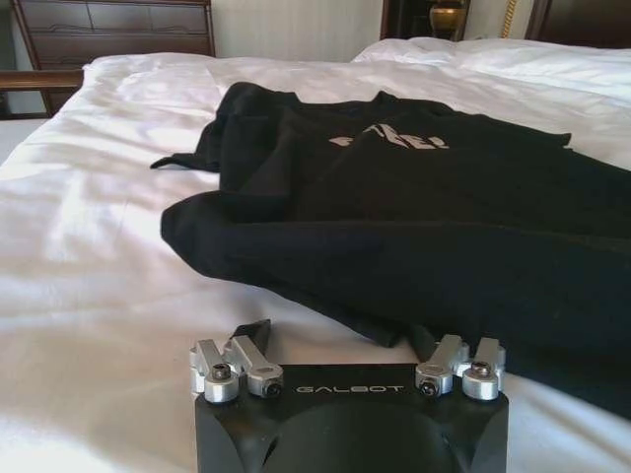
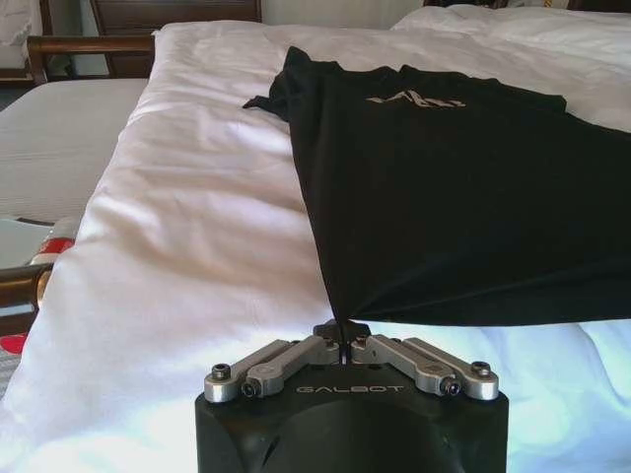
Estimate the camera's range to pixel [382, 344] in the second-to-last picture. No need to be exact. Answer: 194 mm
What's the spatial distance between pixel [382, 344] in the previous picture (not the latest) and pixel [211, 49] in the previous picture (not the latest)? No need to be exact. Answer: 3001 mm
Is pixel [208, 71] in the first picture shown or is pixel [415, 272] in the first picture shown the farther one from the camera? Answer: Pixel [208, 71] in the first picture shown
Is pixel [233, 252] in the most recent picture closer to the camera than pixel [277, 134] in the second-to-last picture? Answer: Yes
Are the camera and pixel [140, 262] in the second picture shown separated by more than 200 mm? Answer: Yes
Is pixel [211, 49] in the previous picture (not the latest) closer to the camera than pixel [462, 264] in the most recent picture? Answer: No
